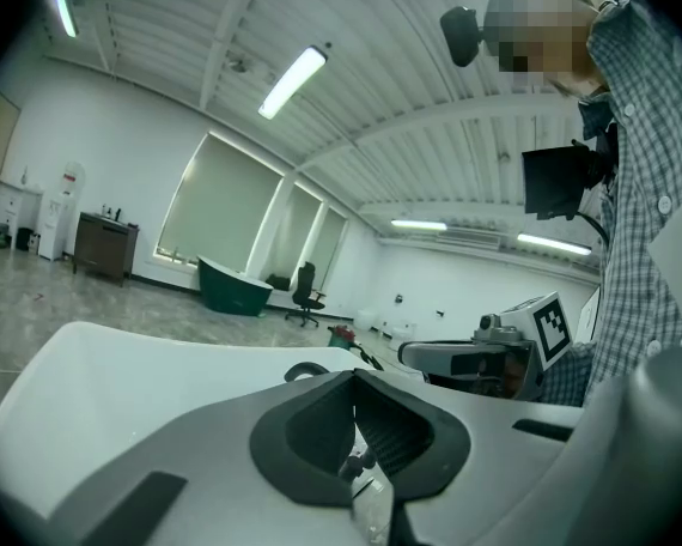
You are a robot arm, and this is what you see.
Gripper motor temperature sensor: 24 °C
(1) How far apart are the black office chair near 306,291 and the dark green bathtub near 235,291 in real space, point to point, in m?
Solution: 1.48 m
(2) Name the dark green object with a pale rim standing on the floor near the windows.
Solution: A bathtub.
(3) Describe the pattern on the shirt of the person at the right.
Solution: The shirt has a checked plaid pattern.
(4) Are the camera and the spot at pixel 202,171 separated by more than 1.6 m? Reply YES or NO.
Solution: YES
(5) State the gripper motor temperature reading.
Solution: The gripper motor temperature is 24 °C.
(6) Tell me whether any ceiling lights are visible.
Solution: Yes, there are several long, bright lights on the ceiling.
